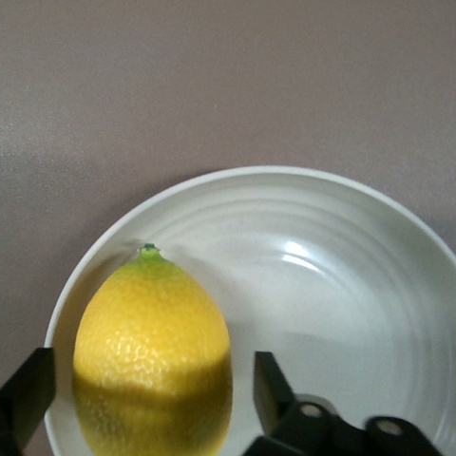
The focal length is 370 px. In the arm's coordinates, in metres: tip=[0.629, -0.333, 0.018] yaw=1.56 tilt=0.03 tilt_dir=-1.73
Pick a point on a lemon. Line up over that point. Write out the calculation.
Lemon: at (151, 342)
Where the gripper would land: (154, 371)
Error right in the image: about 0.004 m
Error up in the image: about 0.029 m
Image right, in the arm's axes = (cos(yaw), sin(yaw)) = (cos(1.56), sin(1.56)) = (0.011, 1.000)
Image up, in the arm's axes = (-sin(yaw), cos(yaw)) = (-1.000, 0.011)
Move = error right * image right + error up * image up = 0.004 * (0.011, 1.000) + 0.029 * (-1.000, 0.011) = (-0.029, 0.004) m
New position = tip + move = (0.629, -0.333) + (-0.029, 0.004) = (0.600, -0.329) m
Distance to move = sqrt((-0.029)^2 + 0.004^2) = 0.029 m
Lined up already (within 0.02 m)? 0.029 >= 0.02, so no
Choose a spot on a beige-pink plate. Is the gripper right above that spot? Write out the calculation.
Beige-pink plate: at (327, 313)
Where the gripper would land: (154, 371)
Error right in the image: about 0.081 m
Error up in the image: about 0.021 m
Image right, in the arm's axes = (cos(yaw), sin(yaw)) = (cos(1.56), sin(1.56)) = (0.011, 1.000)
Image up, in the arm's axes = (-sin(yaw), cos(yaw)) = (-1.000, 0.011)
Move = error right * image right + error up * image up = 0.081 * (0.011, 1.000) + 0.021 * (-1.000, 0.011) = (-0.020, 0.081) m
New position = tip + move = (0.629, -0.333) + (-0.020, 0.081) = (0.609, -0.252) m
Distance to move = sqrt((-0.020)^2 + 0.081^2) = 0.083 m
Lined up (within 0.02 m)? 0.083 >= 0.02, so no
